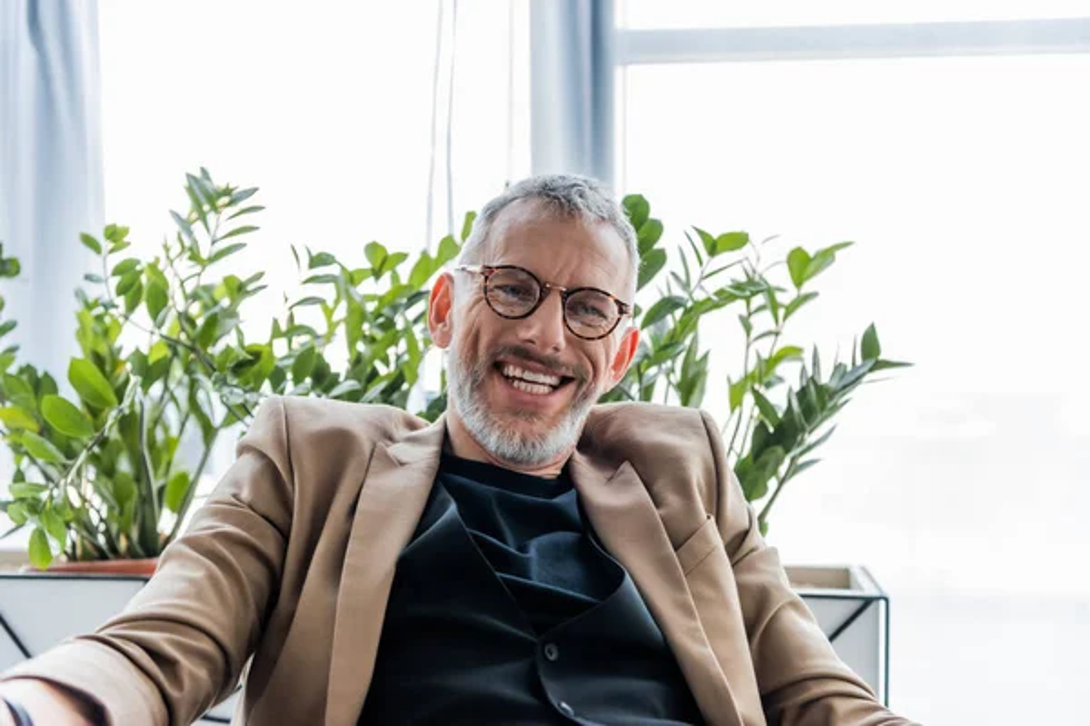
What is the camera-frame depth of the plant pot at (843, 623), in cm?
197.3
